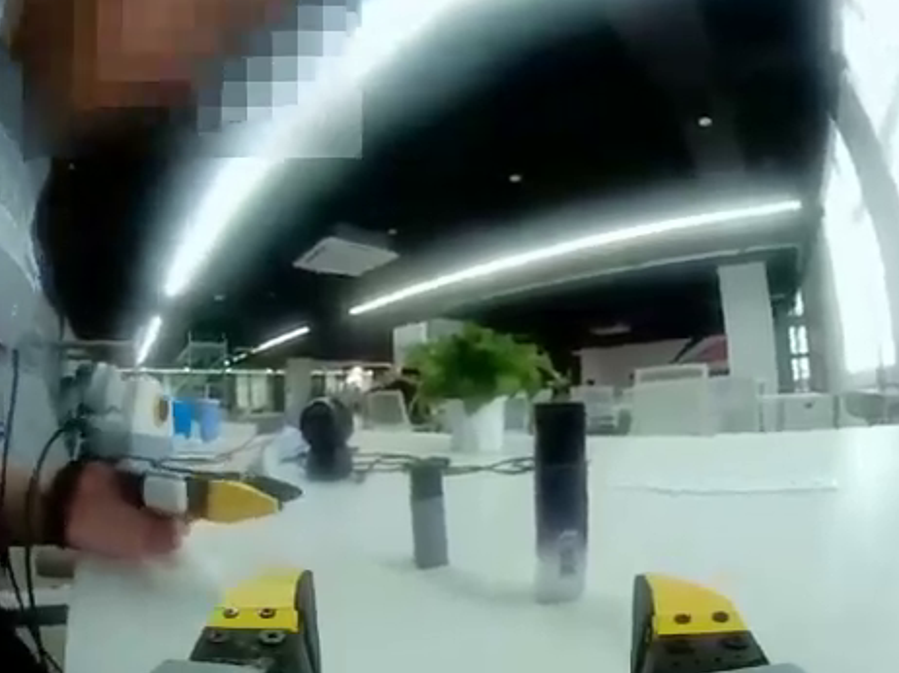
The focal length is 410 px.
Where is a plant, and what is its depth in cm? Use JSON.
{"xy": [477, 364], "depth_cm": 93.3}
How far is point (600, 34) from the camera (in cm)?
153.2
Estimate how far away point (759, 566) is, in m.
0.220
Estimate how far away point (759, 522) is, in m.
0.307
